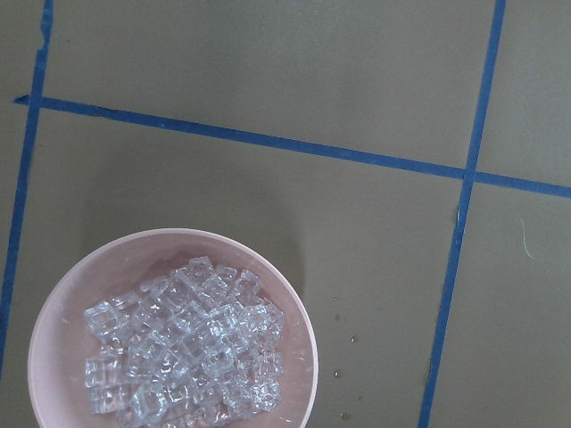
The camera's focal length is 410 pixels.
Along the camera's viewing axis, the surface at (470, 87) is 396 millimetres out.
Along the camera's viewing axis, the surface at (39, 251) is 377 millimetres out.
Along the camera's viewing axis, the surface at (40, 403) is 291 millimetres out.
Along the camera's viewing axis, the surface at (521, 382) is 413 millimetres out.
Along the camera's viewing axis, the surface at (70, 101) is 373 millimetres out.
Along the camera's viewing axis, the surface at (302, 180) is 390 millimetres out.
